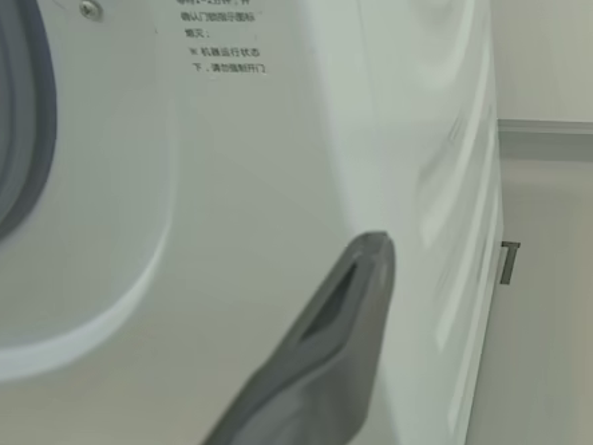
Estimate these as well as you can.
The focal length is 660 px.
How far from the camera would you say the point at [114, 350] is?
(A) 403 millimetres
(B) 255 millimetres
(A)
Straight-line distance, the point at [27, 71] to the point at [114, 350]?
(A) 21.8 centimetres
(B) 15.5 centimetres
(B)
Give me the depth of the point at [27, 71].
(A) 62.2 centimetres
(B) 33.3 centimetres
(B)
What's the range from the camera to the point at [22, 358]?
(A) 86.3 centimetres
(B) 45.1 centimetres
(B)
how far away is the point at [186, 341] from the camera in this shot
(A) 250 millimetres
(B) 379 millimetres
(B)
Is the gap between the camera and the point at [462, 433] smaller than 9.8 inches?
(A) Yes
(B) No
(B)
